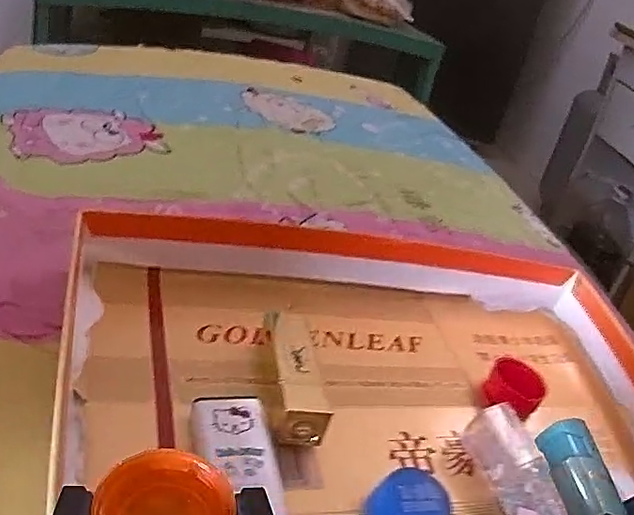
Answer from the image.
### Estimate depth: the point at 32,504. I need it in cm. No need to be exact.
Roughly 16 centimetres

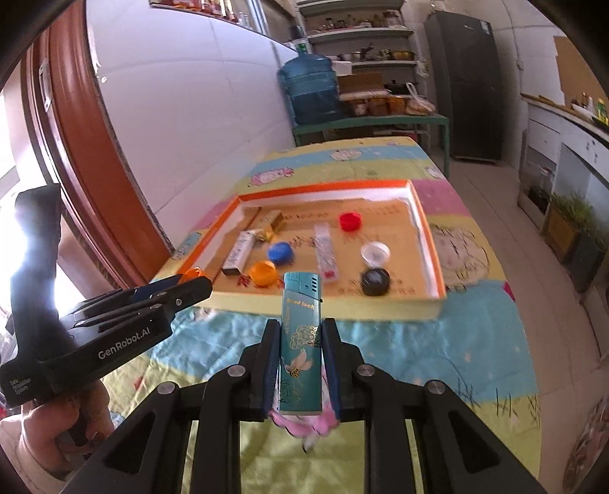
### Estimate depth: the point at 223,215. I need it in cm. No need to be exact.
Roughly 37 centimetres

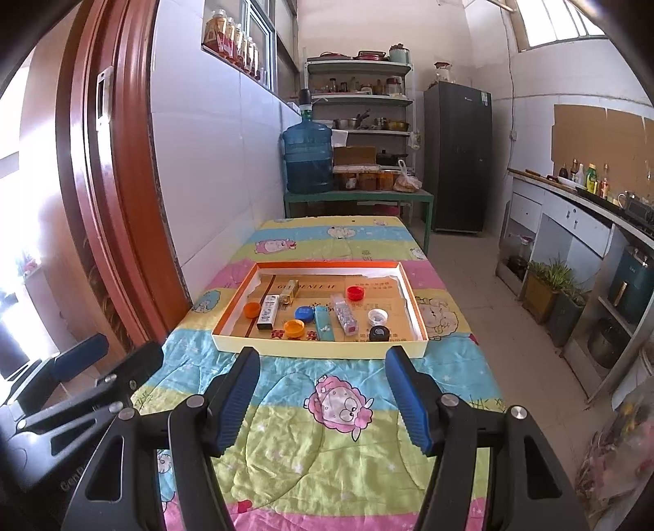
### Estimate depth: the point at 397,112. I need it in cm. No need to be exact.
Roughly 203 centimetres

